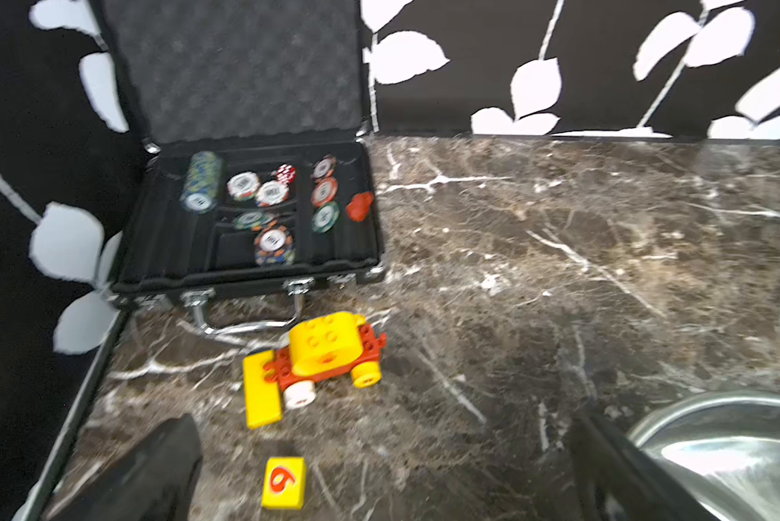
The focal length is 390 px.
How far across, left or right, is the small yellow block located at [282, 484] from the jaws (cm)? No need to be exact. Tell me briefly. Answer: Looks like 8 cm to the left.
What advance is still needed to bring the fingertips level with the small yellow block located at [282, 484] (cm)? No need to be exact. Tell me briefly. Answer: The small yellow block located at [282, 484]: 12 cm.
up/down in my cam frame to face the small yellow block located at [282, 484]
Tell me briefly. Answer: Down in the wrist-cam view.
